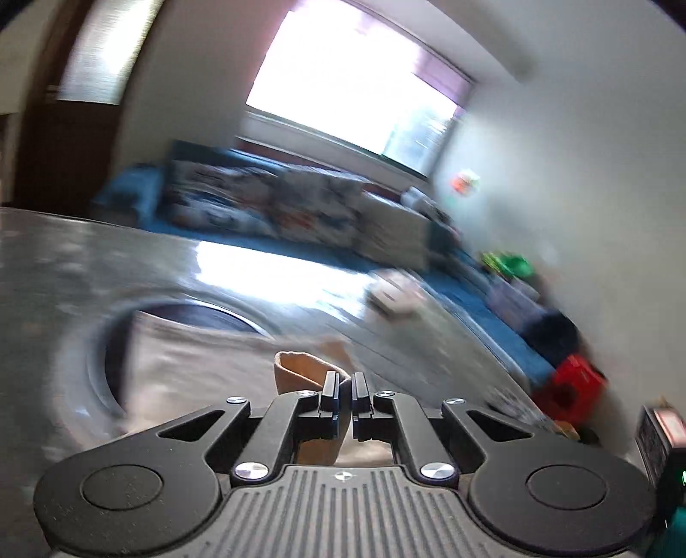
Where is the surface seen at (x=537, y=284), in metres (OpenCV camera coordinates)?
(1.424, -0.129, 2.051)

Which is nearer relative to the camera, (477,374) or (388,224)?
(477,374)

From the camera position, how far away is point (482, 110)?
8.426 ft

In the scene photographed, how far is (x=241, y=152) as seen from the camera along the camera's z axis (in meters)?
1.78

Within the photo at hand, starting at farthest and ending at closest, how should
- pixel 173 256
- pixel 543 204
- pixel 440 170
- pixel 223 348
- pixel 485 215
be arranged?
pixel 440 170 → pixel 485 215 → pixel 543 204 → pixel 173 256 → pixel 223 348

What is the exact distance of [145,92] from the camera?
1.29 m

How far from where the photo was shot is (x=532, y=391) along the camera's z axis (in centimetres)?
148.6

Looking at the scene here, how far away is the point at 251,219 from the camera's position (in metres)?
1.62

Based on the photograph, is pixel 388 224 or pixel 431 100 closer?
pixel 388 224

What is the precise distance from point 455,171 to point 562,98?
1.35 metres

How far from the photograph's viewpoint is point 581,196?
1753mm

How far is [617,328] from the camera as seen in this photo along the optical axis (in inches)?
58.27

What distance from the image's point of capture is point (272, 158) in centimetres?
196.8

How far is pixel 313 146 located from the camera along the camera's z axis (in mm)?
2455

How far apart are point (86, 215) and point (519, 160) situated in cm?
294.8

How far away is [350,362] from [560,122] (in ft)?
8.95

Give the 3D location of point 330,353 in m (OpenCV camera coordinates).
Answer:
(-0.019, 0.068, 0.420)

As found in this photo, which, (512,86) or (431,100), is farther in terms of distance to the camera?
(431,100)

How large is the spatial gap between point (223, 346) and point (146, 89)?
1886 mm

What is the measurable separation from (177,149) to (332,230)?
1.10 metres

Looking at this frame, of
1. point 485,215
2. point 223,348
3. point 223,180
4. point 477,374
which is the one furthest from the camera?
point 485,215

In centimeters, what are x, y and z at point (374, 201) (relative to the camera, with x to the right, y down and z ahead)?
(20.2, -69.6, 212.9)

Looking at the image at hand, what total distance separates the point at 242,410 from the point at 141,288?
391 mm
